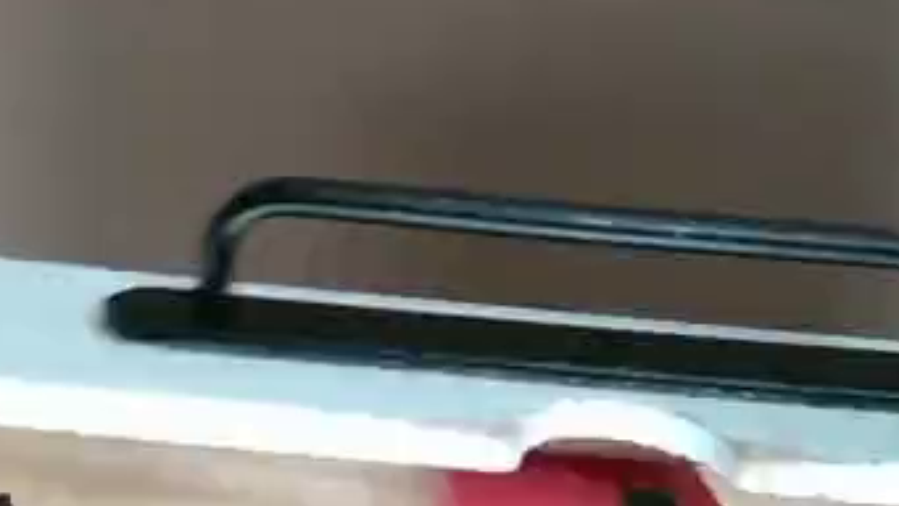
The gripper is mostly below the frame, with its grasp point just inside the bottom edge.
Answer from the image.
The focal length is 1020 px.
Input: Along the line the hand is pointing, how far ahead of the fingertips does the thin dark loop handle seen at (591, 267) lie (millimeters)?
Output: 212 mm
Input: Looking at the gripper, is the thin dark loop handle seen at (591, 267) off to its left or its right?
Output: right
